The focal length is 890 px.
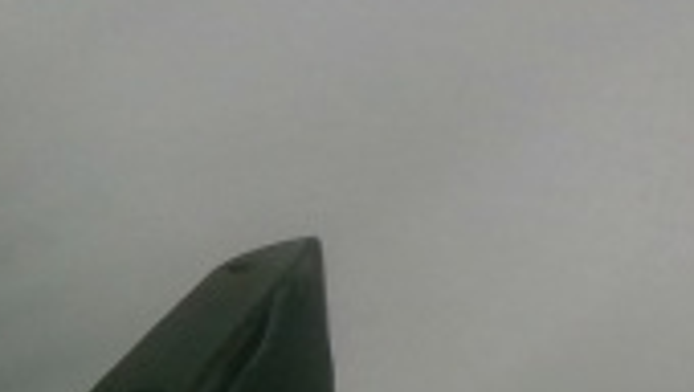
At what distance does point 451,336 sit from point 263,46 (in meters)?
0.09

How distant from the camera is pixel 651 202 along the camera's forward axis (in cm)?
22.4

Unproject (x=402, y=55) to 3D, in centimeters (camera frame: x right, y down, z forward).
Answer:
(1.5, -3.7, 23.8)

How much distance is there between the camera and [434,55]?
23.8 centimetres

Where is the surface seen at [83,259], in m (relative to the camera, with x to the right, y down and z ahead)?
(-0.059, 0.015, 0.222)

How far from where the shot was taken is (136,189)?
0.23 meters

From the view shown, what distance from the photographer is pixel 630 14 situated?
0.24m

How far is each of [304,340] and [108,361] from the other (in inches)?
5.13

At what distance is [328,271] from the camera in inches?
8.66

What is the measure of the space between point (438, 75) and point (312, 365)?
15.1cm

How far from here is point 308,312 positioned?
0.10 metres

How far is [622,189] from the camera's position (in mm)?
225

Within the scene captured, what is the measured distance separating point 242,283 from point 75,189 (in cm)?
14.5

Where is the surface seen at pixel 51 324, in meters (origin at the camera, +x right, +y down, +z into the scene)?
(-0.065, 0.029, 0.217)

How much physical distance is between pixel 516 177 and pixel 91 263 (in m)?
0.10

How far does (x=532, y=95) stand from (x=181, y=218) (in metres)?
0.09

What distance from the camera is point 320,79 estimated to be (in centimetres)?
23.7

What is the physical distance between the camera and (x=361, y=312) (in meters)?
0.22
